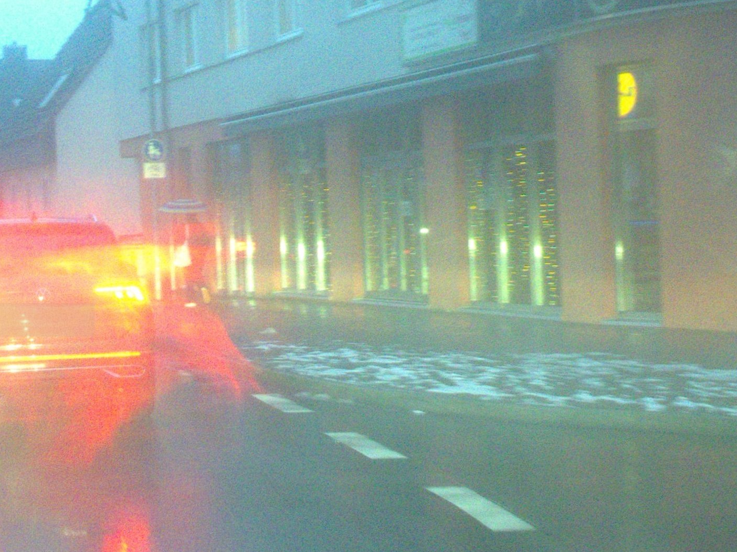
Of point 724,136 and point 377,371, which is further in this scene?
point 724,136

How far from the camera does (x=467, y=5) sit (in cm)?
2322

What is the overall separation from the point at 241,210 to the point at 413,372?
18.2 meters

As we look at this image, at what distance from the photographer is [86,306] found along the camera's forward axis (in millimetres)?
13294

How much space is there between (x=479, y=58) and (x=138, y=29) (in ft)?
62.0

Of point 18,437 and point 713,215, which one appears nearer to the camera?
point 18,437

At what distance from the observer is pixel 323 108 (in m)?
28.8

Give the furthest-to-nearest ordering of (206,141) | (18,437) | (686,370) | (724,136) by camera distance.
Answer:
1. (206,141)
2. (724,136)
3. (686,370)
4. (18,437)

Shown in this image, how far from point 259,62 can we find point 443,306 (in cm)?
910

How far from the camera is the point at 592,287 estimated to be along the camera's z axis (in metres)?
20.7

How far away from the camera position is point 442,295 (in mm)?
25339

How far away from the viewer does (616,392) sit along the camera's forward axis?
14.7 meters

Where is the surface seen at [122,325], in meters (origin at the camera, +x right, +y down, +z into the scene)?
(-1.82, 0.36, 13.28)

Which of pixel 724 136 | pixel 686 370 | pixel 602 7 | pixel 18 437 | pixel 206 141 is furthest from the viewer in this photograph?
pixel 206 141

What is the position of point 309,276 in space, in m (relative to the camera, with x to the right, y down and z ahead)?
(-0.99, 0.00, 30.48)

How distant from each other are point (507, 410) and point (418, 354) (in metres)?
3.11

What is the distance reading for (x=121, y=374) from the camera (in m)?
13.3

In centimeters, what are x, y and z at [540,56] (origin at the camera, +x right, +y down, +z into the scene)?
(204, -259, 2130)

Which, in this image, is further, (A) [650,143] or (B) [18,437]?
(A) [650,143]

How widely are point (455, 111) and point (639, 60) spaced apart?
16.5 ft

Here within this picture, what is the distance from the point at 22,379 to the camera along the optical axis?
13.1 metres

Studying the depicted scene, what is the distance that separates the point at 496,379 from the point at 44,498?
14.3 ft

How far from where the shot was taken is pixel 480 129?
942 inches
